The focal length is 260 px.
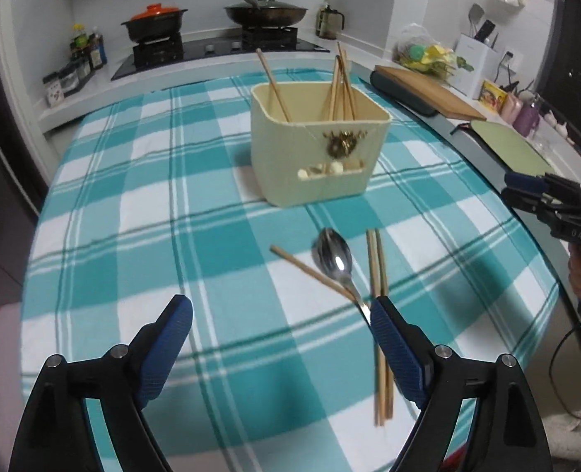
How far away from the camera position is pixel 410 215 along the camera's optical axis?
1.147ft

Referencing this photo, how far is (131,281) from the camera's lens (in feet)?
0.81

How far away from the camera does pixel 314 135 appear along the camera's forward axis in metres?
0.25

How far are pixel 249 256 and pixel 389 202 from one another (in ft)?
0.72

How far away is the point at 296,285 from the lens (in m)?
0.27

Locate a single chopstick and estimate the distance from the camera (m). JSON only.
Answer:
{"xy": [310, 273], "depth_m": 0.276}

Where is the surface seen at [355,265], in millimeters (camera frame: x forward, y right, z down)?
(290, 76, 35)

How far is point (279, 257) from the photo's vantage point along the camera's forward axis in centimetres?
28.8

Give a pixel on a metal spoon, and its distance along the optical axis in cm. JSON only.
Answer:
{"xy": [333, 260], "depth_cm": 27.1}

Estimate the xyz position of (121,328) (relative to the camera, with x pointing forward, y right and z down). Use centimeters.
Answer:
(21.2, -17.6, 9.9)

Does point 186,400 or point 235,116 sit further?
point 235,116

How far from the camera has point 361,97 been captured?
12.54 inches

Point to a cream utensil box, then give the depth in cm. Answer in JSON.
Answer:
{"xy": [314, 150], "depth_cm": 26.9}

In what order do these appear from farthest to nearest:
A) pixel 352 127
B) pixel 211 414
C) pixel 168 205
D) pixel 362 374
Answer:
pixel 168 205
pixel 352 127
pixel 362 374
pixel 211 414

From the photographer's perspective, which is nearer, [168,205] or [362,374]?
[362,374]

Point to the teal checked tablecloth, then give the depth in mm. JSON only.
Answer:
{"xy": [137, 213], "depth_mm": 306}

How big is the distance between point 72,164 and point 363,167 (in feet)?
1.79

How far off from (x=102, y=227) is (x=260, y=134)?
250mm

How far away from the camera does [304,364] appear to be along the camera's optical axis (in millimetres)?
218

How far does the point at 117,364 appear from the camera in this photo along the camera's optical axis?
2.39 inches

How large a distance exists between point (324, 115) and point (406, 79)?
0.43 m
